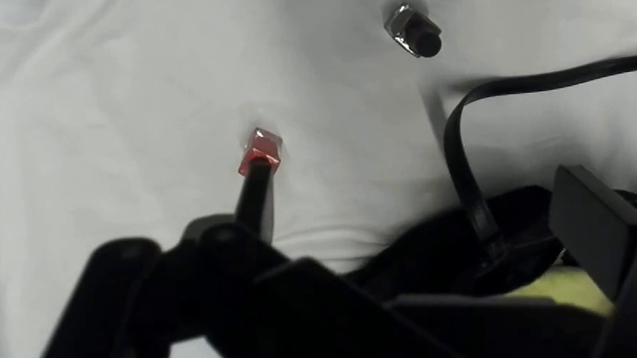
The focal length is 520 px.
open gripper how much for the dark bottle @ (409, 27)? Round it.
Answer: 3 cm
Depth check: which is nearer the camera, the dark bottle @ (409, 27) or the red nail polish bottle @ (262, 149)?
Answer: the dark bottle
